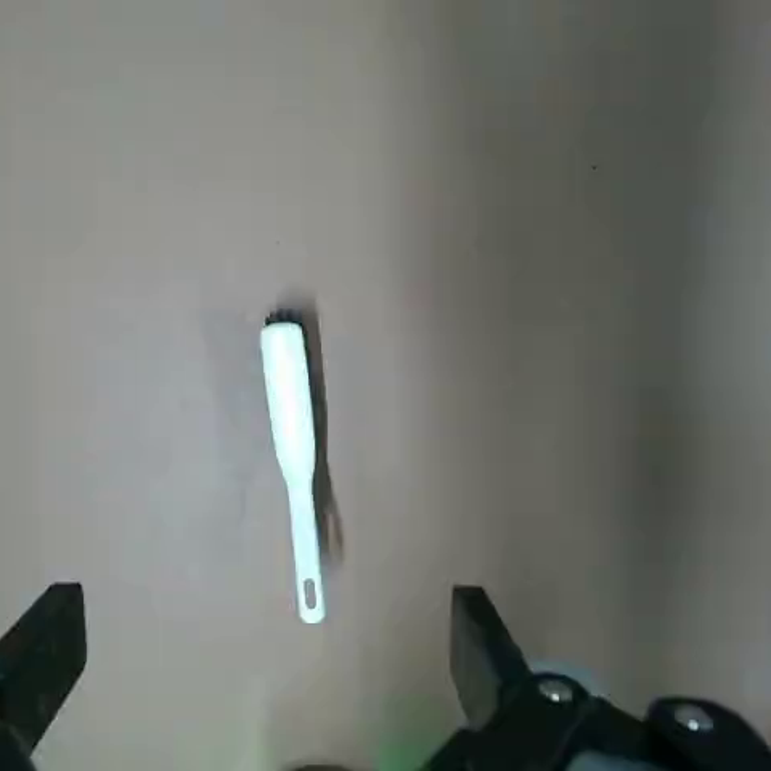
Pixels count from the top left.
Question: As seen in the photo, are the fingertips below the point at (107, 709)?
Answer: no

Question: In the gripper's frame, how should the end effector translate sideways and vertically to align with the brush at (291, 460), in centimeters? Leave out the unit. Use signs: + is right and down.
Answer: (-1, 6)

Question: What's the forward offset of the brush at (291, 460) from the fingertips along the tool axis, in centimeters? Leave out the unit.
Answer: 42

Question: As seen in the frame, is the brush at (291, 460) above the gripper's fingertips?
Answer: yes

